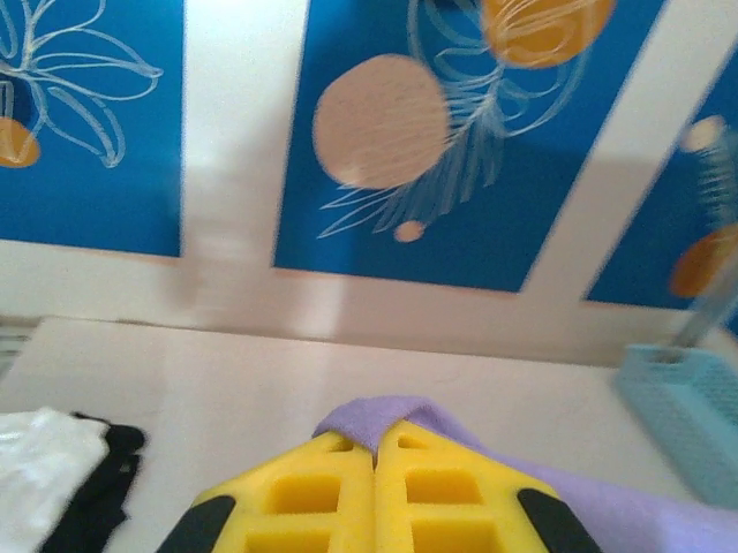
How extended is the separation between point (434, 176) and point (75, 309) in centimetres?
54.7

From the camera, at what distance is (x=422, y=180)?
621mm

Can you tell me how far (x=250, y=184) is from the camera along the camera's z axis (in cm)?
58.7

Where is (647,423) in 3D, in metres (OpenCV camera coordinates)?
(0.459, 0.244, 0.743)

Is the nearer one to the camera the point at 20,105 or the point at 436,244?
the point at 20,105

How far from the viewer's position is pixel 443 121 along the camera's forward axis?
57.8cm

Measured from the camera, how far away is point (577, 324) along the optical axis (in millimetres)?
833

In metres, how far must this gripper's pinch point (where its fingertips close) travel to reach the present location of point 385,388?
0.61

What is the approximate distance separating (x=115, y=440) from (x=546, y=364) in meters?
0.69

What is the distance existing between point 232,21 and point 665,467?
2.797 feet

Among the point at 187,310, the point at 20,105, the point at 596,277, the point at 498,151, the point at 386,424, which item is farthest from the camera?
the point at 596,277

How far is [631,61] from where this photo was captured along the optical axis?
22.48 inches

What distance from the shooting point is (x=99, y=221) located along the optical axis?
583 mm

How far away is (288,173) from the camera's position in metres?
0.59

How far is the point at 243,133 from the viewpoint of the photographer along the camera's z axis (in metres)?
0.55

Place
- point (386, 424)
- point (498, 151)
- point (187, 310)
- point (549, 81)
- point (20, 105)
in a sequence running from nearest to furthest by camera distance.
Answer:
point (386, 424), point (20, 105), point (549, 81), point (498, 151), point (187, 310)

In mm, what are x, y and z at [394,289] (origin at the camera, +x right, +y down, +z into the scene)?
(40, 22, 721)

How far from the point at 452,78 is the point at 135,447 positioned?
570 millimetres

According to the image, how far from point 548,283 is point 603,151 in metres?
0.23

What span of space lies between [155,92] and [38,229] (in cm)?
24.5

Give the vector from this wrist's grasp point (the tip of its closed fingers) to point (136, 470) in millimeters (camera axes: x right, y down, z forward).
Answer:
(-259, 181, 404)

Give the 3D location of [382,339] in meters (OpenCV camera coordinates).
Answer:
(0.021, 0.108, 0.776)

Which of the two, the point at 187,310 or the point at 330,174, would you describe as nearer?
the point at 330,174

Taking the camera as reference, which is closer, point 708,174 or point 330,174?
point 330,174

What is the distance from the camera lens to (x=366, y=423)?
0.09 metres

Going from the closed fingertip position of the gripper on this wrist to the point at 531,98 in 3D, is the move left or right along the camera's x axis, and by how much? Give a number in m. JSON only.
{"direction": "right", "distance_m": 0.205}

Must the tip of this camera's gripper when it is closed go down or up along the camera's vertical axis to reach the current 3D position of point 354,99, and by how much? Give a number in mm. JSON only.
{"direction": "up", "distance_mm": 248}
